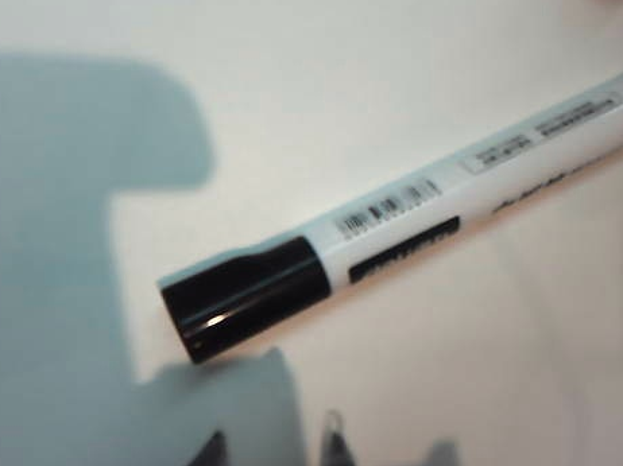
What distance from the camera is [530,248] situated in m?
0.151

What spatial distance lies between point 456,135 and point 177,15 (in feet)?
0.226

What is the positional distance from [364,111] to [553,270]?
0.063 m

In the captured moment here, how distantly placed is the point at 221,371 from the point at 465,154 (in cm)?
7.4

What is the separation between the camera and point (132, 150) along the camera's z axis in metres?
0.127

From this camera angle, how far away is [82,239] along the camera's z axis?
0.126 m

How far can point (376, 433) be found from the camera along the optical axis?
142 millimetres

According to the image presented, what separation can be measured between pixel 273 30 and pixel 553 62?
7.2cm

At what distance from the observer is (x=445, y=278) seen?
14.5cm

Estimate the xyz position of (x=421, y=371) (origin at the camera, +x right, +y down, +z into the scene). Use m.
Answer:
(0.026, 0.032, 0.144)

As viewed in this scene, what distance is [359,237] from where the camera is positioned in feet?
0.418

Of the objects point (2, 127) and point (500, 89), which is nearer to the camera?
point (2, 127)

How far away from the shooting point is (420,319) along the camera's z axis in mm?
144

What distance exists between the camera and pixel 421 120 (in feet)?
0.470

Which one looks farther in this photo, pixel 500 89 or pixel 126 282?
pixel 500 89

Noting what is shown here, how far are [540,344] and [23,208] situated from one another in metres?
0.122

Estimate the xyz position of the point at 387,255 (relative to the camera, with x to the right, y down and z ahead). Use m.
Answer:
(0.016, 0.005, 0.128)

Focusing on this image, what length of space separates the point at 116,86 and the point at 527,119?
97 millimetres

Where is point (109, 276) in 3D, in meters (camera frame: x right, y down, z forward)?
(-0.041, 0.009, 0.127)

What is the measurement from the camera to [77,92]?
124 mm

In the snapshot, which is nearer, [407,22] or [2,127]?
[2,127]
